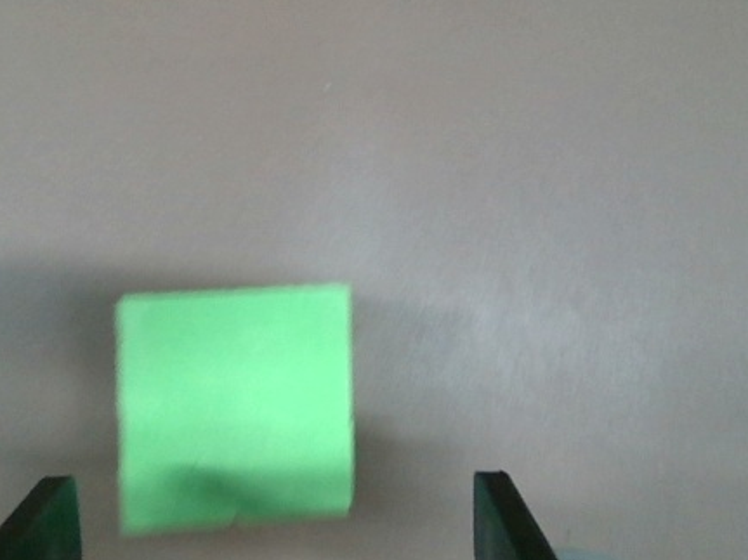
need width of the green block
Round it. approximately 6 cm
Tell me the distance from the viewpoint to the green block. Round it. approximately 17 cm
